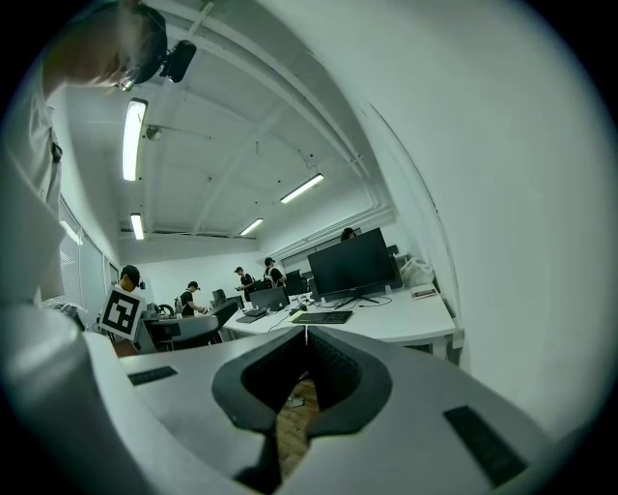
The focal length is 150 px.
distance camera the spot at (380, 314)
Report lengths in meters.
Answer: The spot at (380, 314) sits about 0.682 meters away.
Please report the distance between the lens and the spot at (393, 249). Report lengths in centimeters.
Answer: It's 344.1 centimeters away.
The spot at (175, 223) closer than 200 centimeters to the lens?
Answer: no
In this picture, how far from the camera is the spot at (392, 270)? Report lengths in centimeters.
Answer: Close to 84.8 centimeters.
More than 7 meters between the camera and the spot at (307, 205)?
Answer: no
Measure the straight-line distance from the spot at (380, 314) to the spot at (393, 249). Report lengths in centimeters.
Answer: About 329.0 centimeters, straight-line.
